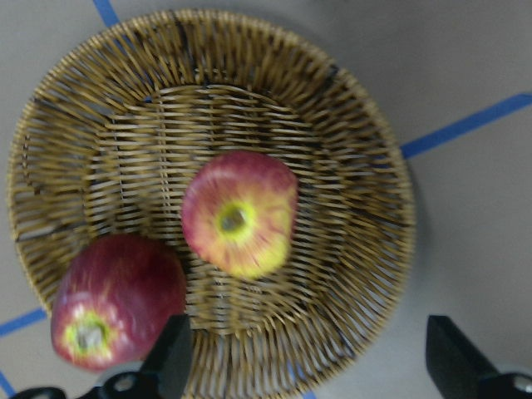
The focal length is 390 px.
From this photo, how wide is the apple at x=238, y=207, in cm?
About 6.7 cm.
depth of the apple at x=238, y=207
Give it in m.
The camera is 0.218 m from the apple at x=238, y=207.
